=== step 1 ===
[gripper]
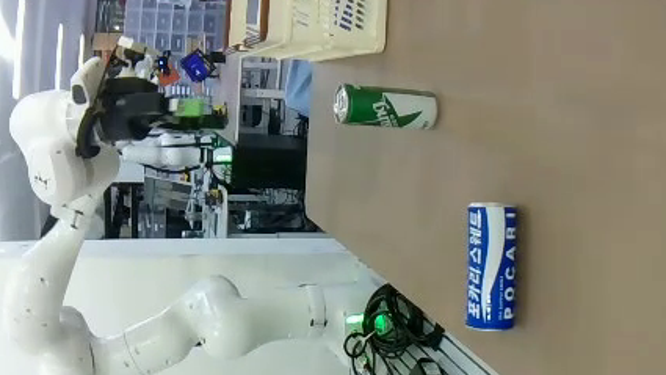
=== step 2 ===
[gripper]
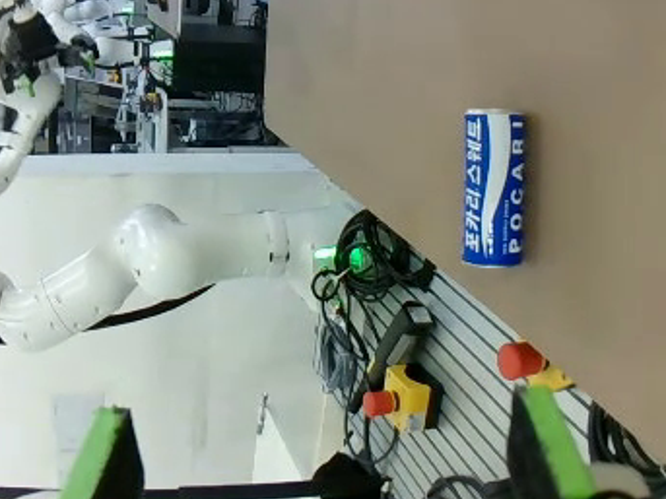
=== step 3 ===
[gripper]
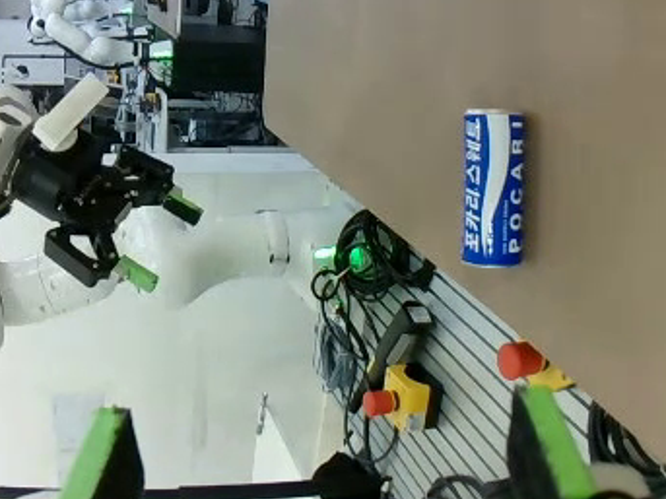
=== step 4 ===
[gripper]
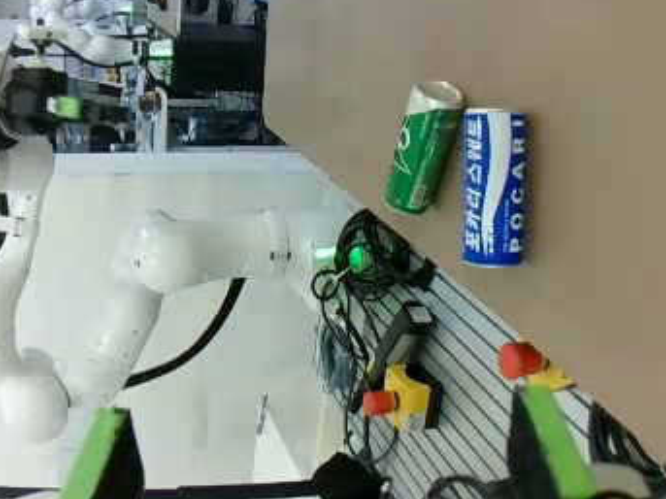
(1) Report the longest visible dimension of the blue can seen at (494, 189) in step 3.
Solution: 130 mm
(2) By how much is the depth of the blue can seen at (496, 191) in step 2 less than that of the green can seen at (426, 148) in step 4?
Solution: 115 mm
